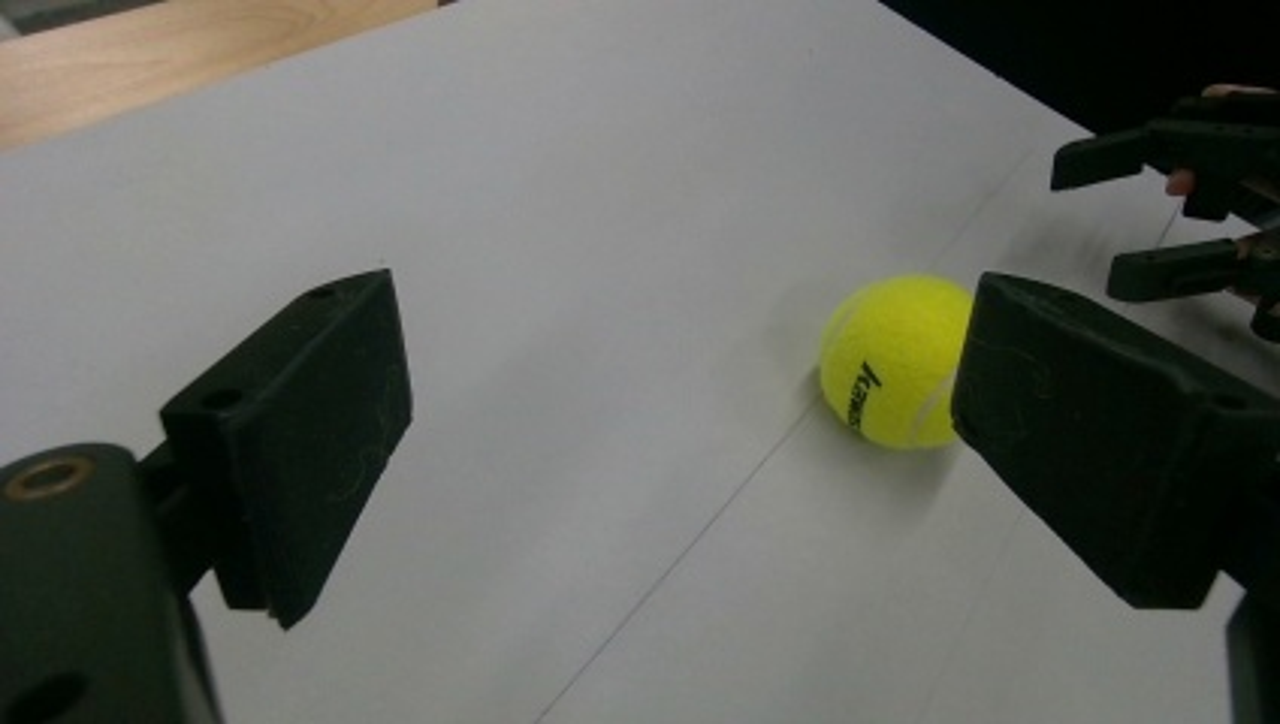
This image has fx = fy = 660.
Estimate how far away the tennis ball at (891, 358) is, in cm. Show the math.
Actual span ≈ 6.1 cm
Edges: (882, 443), (901, 279)
Span in pixels = sqrt((901 - 882)^2 + (443 - 279)^2) = 165 px
Distance from the camera = focal length * actual span / span in pixels = 660 * 6.1 / 165 = 24.4 cm
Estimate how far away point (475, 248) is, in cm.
28.0
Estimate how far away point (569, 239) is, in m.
0.29
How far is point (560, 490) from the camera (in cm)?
23.0
